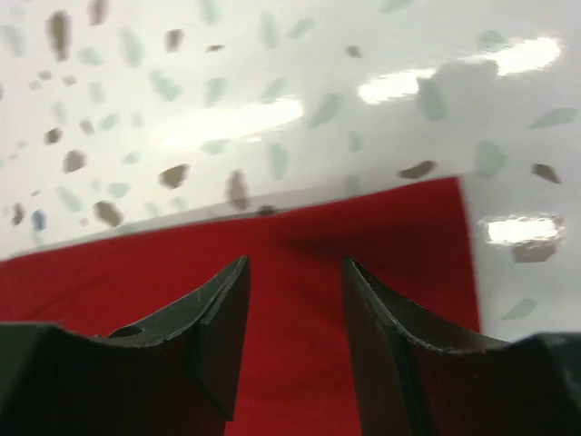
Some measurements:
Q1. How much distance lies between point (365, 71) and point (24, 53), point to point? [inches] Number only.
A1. 7.9

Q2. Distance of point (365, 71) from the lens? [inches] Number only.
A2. 5.6

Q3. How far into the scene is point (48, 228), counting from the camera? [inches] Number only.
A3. 9.7

